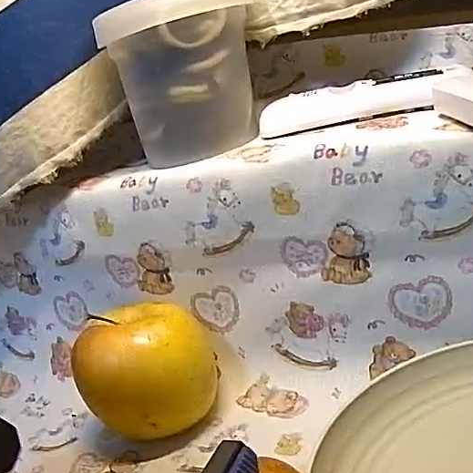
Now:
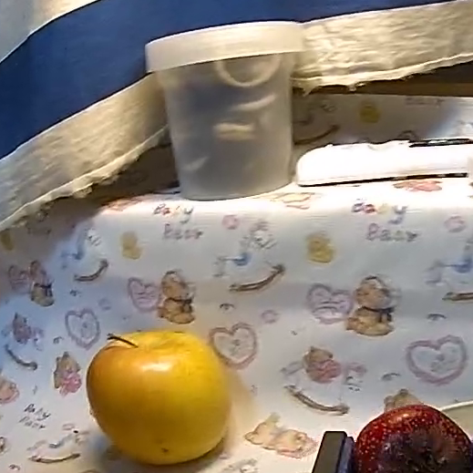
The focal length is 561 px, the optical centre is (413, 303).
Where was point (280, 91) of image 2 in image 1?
[232, 46]
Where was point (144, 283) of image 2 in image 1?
[121, 259]
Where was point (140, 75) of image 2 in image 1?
[92, 52]
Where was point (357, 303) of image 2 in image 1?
[331, 252]
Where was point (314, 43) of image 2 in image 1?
out of view
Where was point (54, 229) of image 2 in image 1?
[30, 217]
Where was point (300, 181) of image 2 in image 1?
[264, 135]
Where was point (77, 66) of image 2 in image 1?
[27, 55]
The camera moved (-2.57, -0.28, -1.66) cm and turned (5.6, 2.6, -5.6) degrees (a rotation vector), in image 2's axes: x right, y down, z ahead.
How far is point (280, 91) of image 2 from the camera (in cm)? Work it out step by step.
Same point in image 1: (232, 46)
Lens distortion: too large to triangulate
Depth by eye: about 32.9 cm
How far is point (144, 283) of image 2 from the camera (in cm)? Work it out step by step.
Same point in image 1: (121, 259)
Lens distortion: too large to triangulate
Depth by eye: about 34.3 cm
